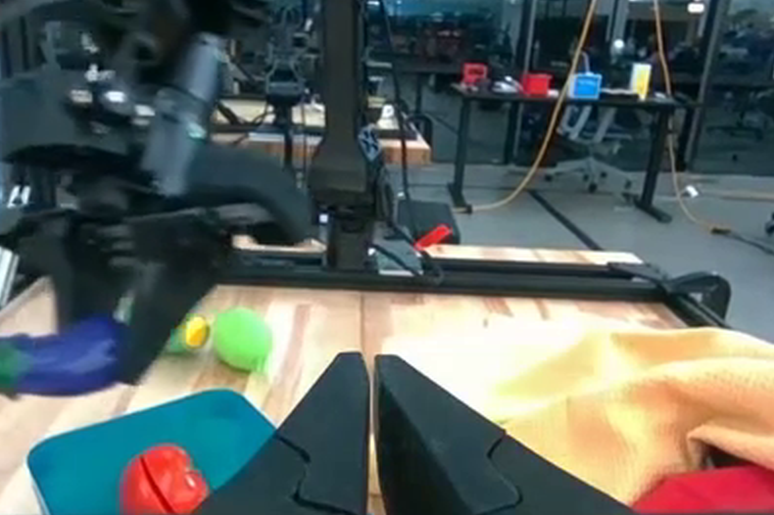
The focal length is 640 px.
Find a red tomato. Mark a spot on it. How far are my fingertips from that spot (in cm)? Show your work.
Where the fingertips would meet: pixel (383, 382), depth: about 10.9 cm
Red tomato: pixel (163, 490), depth: about 32.8 cm
Forward = object depth - fingertip depth = 32.8 - 10.9 = 21.9 cm
Right of the fingertips: about -9.1 cm
Down from the fingertips: about 9.3 cm
Total distance = sqrt(forward^2 + right^2 + down^2) = sqrt(21.9^2 + (-9.1)^2 + 9.3^2) = 25.5 cm
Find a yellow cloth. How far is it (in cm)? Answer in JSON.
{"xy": [633, 398], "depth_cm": 32.8}
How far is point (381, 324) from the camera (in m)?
0.656
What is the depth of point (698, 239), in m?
3.827
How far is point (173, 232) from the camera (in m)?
0.310
